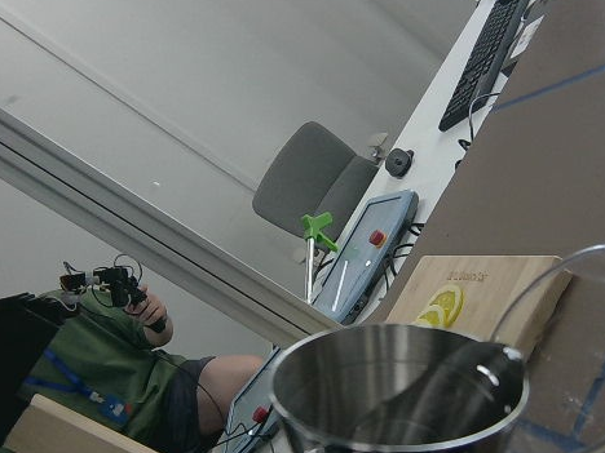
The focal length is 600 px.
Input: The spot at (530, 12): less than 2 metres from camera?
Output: Yep
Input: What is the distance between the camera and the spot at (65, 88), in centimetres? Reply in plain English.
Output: From the viewpoint of this photo, the spot at (65, 88) is 251.7 centimetres away.
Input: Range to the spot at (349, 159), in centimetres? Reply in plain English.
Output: The camera sees the spot at (349, 159) at a depth of 238.6 centimetres.
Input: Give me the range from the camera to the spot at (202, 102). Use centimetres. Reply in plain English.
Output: From where the picture was taken, the spot at (202, 102) is about 265.6 centimetres away.
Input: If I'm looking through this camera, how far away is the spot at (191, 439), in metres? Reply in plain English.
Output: Measured from the camera, the spot at (191, 439) is 1.534 metres away.
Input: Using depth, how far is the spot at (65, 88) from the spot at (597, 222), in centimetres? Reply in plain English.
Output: Straight-line distance, the spot at (65, 88) to the spot at (597, 222): 242.1 centimetres.
